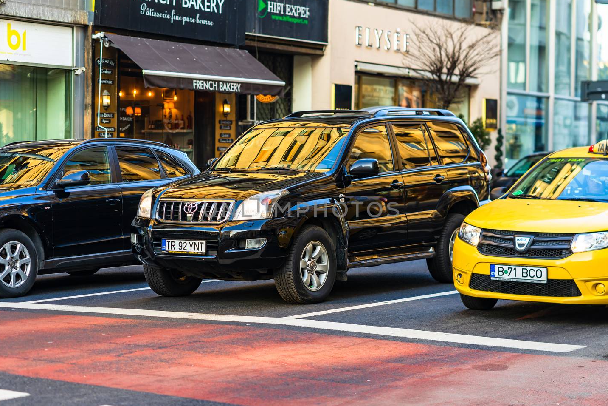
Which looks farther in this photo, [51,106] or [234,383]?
[51,106]

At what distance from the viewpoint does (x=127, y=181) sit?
12.4 m

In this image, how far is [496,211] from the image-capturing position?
983cm

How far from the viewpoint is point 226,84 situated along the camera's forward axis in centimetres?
2257

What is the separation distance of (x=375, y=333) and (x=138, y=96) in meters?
14.9

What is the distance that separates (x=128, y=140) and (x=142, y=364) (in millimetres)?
5901

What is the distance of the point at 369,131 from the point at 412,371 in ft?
15.4

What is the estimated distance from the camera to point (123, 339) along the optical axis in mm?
8130

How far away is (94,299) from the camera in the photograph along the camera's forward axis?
425 inches

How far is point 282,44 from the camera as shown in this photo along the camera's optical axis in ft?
86.3

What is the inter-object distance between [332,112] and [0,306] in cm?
431

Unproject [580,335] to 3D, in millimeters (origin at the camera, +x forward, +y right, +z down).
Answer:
(8763, 2361, 1131)

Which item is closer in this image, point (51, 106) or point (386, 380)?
point (386, 380)

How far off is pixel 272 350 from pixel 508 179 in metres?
17.5

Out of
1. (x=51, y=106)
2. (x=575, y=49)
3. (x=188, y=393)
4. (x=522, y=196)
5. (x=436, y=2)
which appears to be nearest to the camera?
(x=188, y=393)

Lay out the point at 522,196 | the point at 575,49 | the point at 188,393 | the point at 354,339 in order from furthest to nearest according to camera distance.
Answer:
the point at 575,49 → the point at 522,196 → the point at 354,339 → the point at 188,393

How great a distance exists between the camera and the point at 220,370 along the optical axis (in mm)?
7004

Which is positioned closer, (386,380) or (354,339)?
(386,380)

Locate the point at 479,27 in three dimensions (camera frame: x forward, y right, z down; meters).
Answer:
(34.15, 5.82, -5.83)

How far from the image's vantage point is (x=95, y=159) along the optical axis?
39.8 feet

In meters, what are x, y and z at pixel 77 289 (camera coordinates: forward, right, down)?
(11.89, -2.62, 1.00)

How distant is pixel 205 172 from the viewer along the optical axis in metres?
11.2

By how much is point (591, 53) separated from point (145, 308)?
3619cm
